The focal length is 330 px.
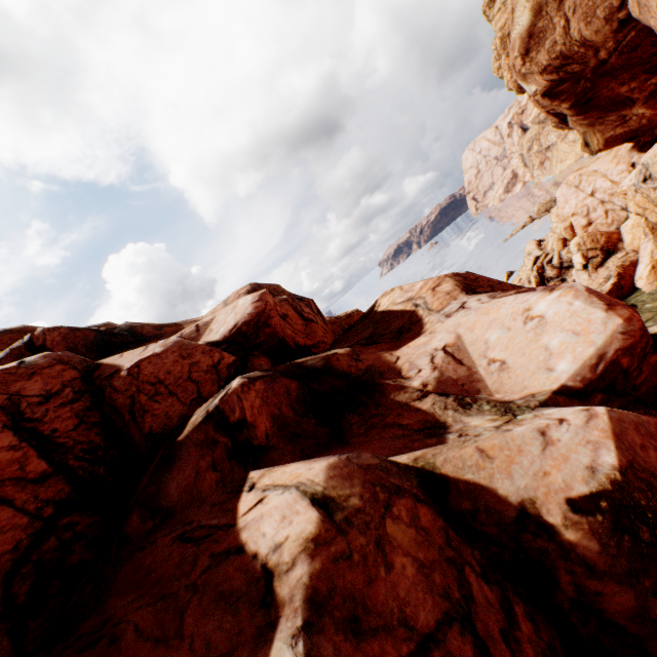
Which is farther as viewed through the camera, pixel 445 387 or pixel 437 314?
pixel 437 314

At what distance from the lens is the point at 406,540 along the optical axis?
594 centimetres

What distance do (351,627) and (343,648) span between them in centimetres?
34

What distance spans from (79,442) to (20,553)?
372 centimetres

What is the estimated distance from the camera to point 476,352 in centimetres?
1275

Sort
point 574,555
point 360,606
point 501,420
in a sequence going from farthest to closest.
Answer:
1. point 501,420
2. point 574,555
3. point 360,606

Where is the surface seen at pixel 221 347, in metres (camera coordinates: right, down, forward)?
(-5.81, 1.03, 17.78)

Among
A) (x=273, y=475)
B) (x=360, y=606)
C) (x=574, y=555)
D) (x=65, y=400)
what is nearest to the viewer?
(x=360, y=606)

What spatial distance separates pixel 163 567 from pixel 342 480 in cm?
396

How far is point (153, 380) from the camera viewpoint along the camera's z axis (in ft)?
45.2

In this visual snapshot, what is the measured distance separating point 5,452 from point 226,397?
306 inches

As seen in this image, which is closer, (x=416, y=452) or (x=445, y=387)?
(x=416, y=452)

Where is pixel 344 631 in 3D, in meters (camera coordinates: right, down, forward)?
(0.22, 4.16, 4.51)

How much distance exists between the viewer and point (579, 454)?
6.73 meters

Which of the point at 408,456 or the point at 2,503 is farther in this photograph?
the point at 2,503

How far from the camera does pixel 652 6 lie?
14289 millimetres

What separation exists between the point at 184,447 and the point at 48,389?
796 cm

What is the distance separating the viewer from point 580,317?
10.7 metres

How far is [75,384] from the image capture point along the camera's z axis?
14.3 meters

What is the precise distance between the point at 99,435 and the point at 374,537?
12.6 m

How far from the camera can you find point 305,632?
4375 millimetres

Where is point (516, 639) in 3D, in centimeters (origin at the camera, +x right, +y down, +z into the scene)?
(294, 485, 513)

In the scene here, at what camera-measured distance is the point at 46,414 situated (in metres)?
12.6
